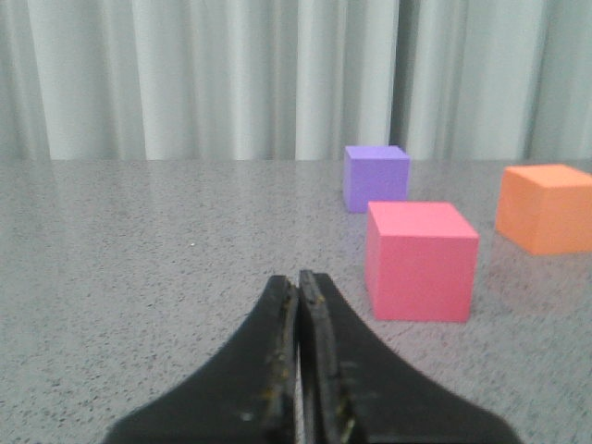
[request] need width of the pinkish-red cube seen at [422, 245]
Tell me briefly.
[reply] Width-wise, the pinkish-red cube seen at [422, 245] comes in at 2.9 inches.
